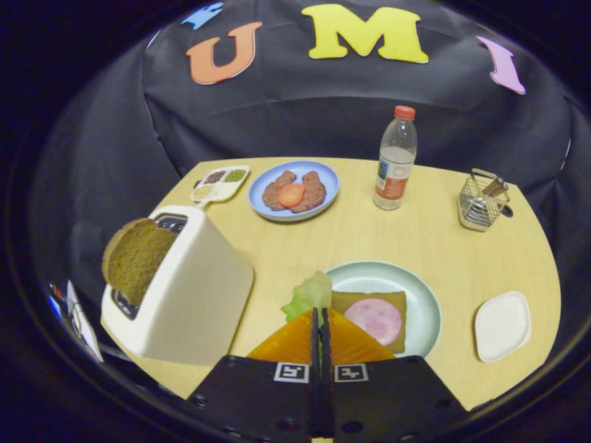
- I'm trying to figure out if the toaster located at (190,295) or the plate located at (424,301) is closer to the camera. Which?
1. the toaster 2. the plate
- 1
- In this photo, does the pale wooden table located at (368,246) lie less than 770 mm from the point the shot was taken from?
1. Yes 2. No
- 1
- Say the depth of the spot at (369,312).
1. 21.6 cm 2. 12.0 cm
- 1
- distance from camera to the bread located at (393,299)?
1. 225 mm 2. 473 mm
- 1
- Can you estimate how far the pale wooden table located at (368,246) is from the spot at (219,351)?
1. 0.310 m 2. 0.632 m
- 1
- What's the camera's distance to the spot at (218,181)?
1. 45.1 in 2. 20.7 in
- 2
